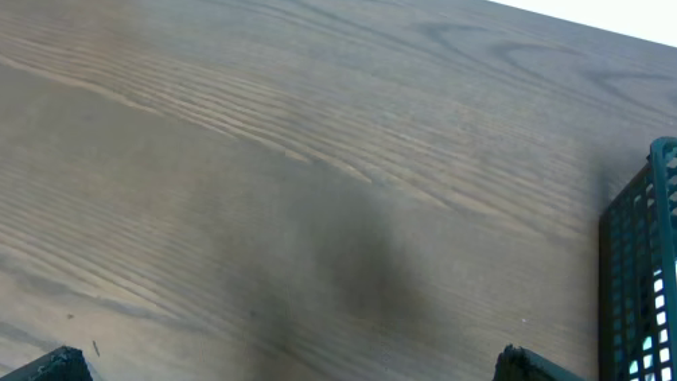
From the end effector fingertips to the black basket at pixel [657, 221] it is 13.4 in.
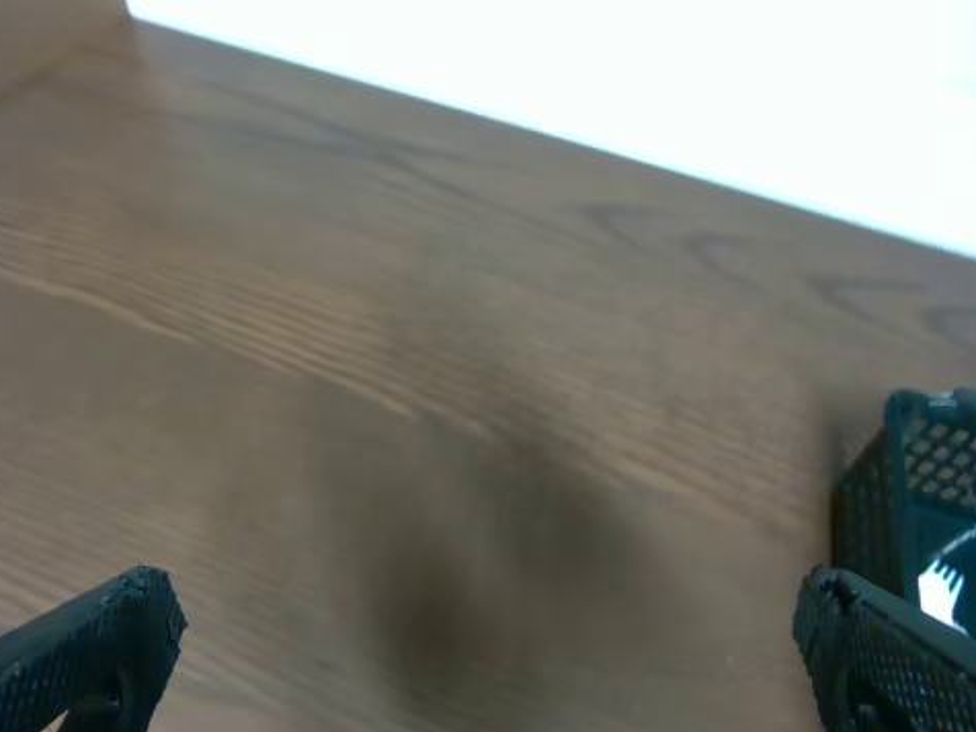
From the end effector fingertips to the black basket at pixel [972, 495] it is 17.3 in.
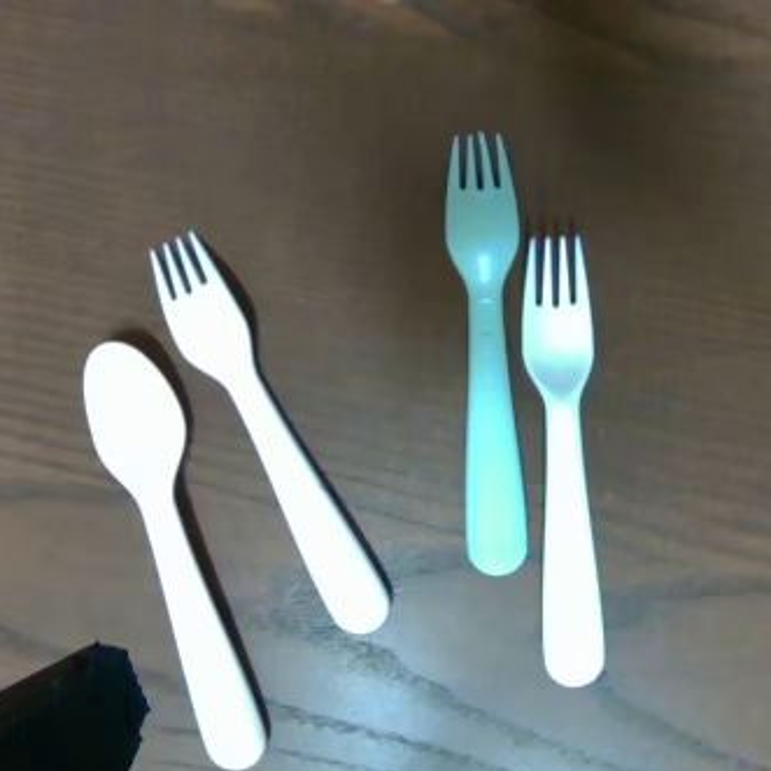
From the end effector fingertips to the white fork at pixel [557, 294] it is 7.8 in.
